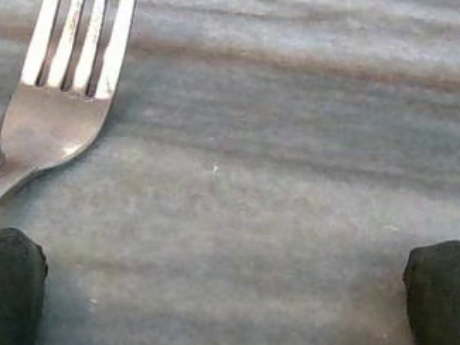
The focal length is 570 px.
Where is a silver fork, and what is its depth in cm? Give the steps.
Pixel: (55, 113)
Endpoints: (16, 88), (102, 124)
Size in the image = sqrt((102 - 16)**2 + (124 - 88)**2) = 93 px
Physical size ~ 2.0 cm
Depth = focal length * physical size / size in the image = 570 * 2.0 / 93 = 12.3 cm
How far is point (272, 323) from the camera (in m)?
0.098
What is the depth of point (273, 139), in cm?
12.3
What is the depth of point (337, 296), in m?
0.101
